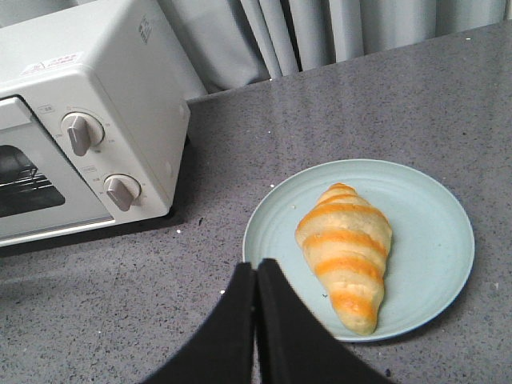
The straight-line distance between the gripper tips and the pale green plate near (433,248) is 27.8 cm.
Projected onto the approach axis, the distance from the fingertips to the bread near (344,235) comes to 19.3 cm.
The side offset from the fingertips to the bread near (344,235) works out to 7.4 cm to the right.
